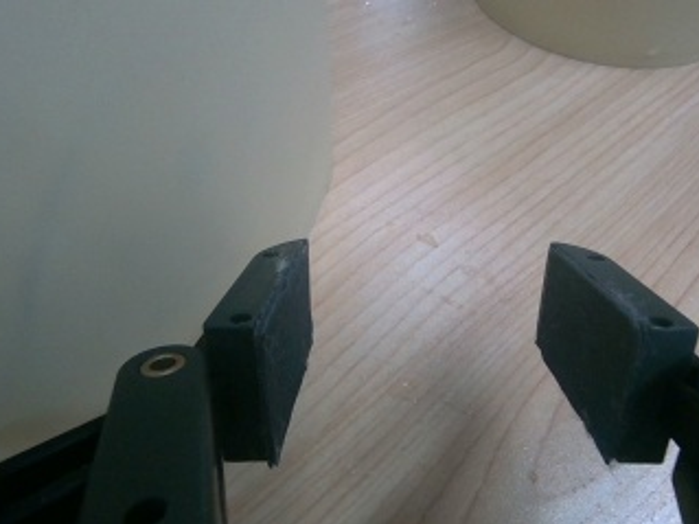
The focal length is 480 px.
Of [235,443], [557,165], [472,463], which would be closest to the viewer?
[235,443]

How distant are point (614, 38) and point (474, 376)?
157 mm

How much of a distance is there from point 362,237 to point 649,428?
0.323 feet

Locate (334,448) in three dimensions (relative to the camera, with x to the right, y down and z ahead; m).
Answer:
(-0.004, 0.045, 0.116)

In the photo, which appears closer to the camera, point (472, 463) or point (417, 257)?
point (472, 463)

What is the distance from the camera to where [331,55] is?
0.683ft

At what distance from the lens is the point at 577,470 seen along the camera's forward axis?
109mm

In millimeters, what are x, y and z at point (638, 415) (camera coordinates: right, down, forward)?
(44, 24, 69)

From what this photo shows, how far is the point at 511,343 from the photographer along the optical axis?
0.129 m

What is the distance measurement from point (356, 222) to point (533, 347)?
6.7 centimetres

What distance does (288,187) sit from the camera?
12.7 cm

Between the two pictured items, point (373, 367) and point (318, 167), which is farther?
point (318, 167)

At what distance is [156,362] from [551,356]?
7.4 cm

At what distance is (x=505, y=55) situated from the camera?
0.205 m

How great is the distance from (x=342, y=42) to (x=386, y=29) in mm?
23

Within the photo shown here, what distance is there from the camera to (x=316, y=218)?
0.517 feet

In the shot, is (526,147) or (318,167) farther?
(526,147)

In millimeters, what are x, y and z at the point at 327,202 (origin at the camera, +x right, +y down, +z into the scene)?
(-7, -20, 161)

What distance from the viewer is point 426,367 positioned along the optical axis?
4.98 inches

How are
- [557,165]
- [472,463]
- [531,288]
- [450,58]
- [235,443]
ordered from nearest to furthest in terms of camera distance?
[235,443] < [472,463] < [531,288] < [557,165] < [450,58]

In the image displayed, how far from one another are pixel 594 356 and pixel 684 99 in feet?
0.537

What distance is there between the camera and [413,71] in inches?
7.90

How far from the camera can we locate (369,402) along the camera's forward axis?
122mm
